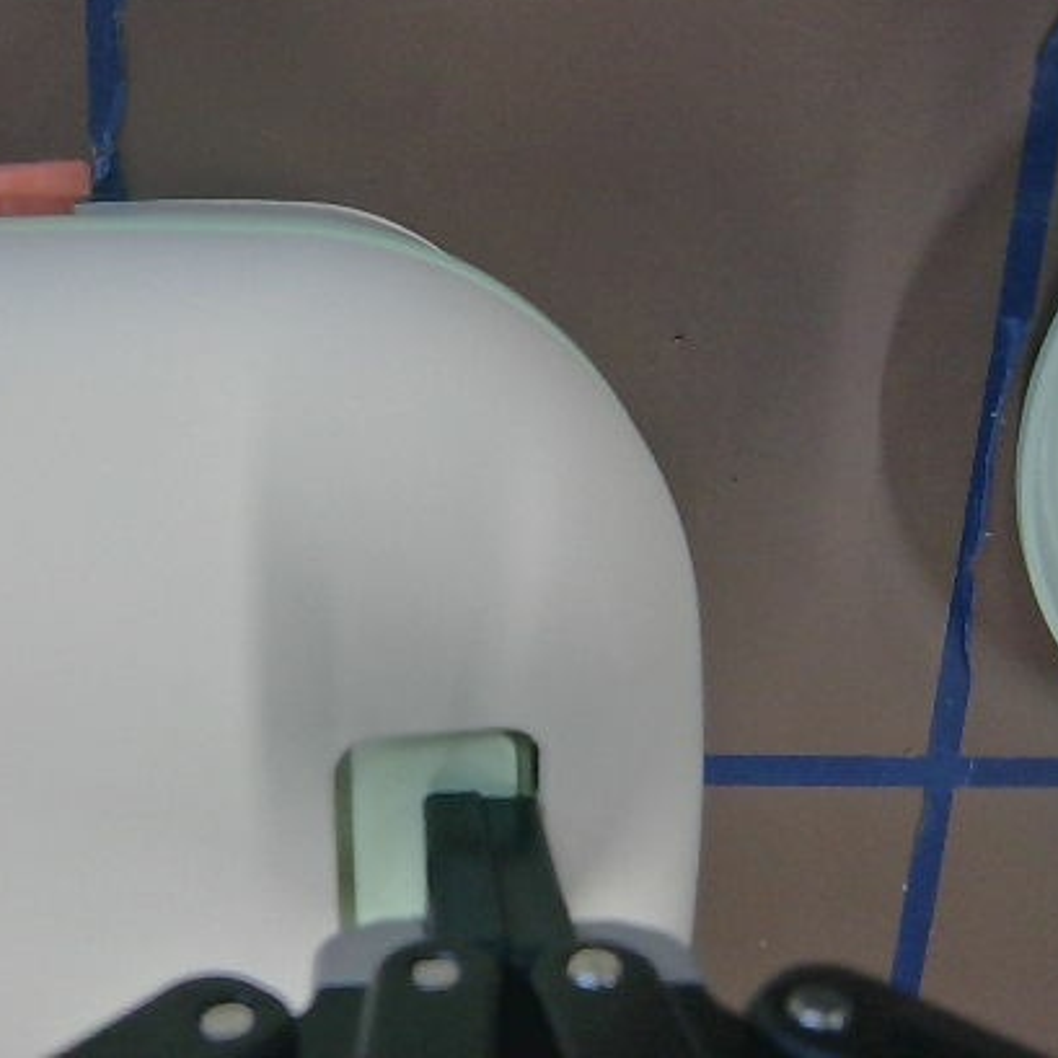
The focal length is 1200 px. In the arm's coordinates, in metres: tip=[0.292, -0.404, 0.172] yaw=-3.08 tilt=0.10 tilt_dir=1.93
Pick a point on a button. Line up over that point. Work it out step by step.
Button: at (402, 813)
Spot straight below the gripper: (418, 532)
Error right in the image ≈ -0.010 m
Error up in the image ≈ 0.004 m
Image right, in the arm's axes = (cos(yaw), sin(yaw)) = (cos(-3.08), sin(-3.08)) = (-0.998, -0.062)
Image up, in the arm's axes = (-sin(yaw), cos(yaw)) = (0.062, -0.998)
Move = error right * image right + error up * image up = -0.010 * (-0.998, -0.062) + 0.004 * (0.062, -0.998) = (0.010, -0.003) m
Target = tip + move = (0.292, -0.404) + (0.010, -0.003) = (0.302, -0.407) m
Length of the move = sqrt(0.010^2 + (-0.003)^2) = 0.010 m
Already lined up (within 0.02 m)? 0.010 < 0.02, so yes
